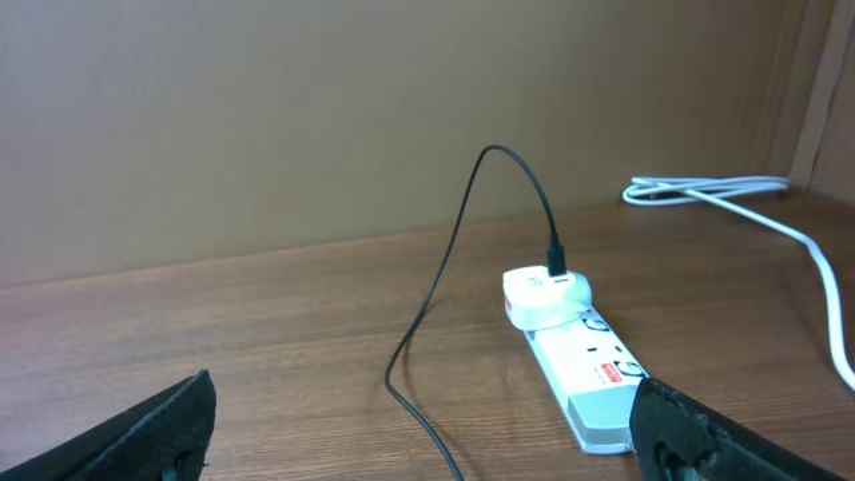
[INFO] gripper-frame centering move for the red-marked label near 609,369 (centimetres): right: 13.1; down: 14.0
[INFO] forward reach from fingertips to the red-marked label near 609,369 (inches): 6.7
